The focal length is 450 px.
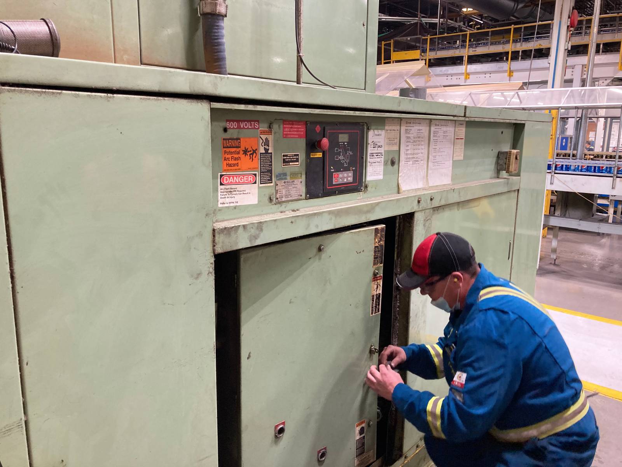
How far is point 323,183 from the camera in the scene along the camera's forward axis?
51.9 inches

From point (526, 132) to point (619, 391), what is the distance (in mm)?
1770

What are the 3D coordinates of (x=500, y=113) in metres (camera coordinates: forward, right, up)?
(2.11, 0.89, 0.56)

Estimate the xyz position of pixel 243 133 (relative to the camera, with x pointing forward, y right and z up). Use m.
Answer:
(1.07, -0.16, 0.24)

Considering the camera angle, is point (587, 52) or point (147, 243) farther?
point (587, 52)

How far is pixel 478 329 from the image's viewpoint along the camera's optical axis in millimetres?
1262

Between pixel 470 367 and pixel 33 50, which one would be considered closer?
pixel 33 50

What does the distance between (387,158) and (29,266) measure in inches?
45.6

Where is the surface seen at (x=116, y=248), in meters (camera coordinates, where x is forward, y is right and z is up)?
(0.81, -0.35, -0.03)

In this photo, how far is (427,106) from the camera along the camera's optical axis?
5.33ft

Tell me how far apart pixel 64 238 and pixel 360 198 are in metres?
0.93

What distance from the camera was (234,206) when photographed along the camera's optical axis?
107 centimetres

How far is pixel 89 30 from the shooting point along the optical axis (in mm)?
974

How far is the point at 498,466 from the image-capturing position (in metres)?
1.37

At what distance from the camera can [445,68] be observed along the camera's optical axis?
29.5 ft

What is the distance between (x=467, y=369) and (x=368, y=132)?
2.55ft

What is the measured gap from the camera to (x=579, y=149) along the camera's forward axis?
607cm

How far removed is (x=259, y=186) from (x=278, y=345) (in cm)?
45

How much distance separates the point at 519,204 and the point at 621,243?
5717 millimetres

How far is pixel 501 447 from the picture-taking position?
54.9 inches

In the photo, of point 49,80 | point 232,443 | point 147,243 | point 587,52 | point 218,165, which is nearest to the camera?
point 49,80

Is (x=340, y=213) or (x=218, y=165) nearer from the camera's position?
(x=218, y=165)

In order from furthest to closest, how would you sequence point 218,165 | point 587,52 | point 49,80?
point 587,52
point 218,165
point 49,80
